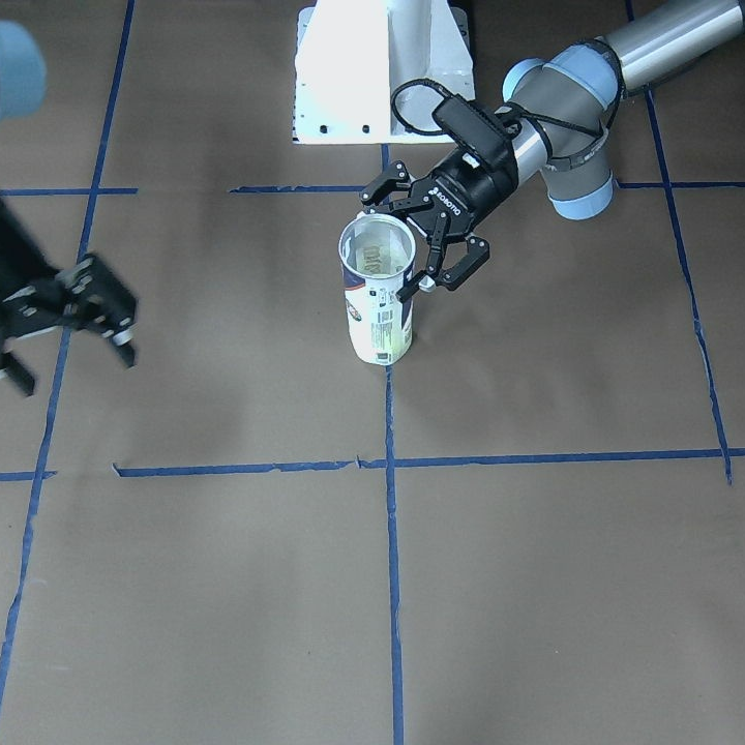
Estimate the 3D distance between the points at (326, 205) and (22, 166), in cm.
42.4
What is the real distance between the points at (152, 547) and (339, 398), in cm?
26.5
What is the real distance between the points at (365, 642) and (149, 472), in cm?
31.1
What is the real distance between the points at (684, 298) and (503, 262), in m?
0.24
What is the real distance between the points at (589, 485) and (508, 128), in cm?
40.9
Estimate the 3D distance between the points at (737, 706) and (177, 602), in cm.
59.5
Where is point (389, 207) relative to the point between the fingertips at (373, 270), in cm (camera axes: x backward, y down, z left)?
0.1, -6.5, -1.7
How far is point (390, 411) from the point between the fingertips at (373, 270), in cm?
19.2
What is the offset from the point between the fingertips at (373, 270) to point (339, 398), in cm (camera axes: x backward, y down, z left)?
-12.4, 13.7, 5.2
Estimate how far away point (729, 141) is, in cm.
106.1
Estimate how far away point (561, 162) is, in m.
0.79
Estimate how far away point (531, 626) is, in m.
0.77
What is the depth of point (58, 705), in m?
0.72
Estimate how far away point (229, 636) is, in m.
0.75
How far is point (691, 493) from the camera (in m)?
0.84
